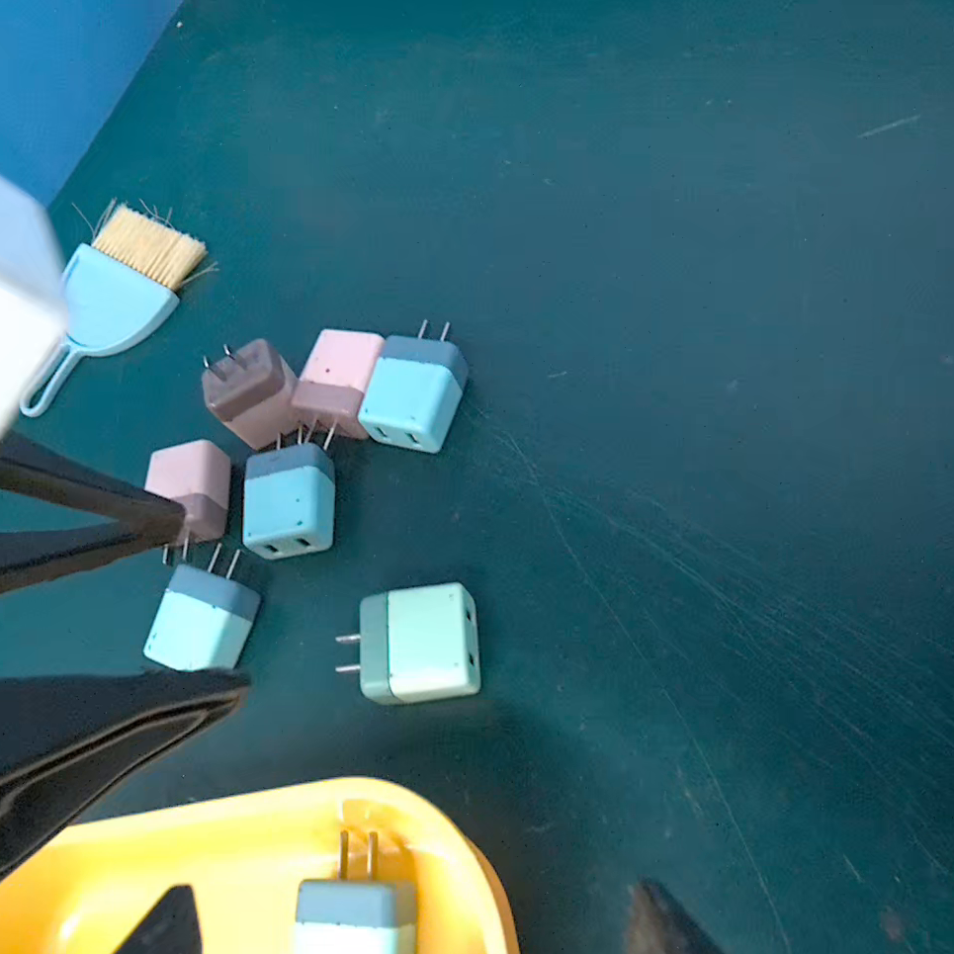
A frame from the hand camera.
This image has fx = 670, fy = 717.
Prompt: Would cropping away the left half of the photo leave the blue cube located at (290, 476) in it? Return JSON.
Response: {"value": "no"}

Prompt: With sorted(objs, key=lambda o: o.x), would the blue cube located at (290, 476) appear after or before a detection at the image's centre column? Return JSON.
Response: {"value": "before"}

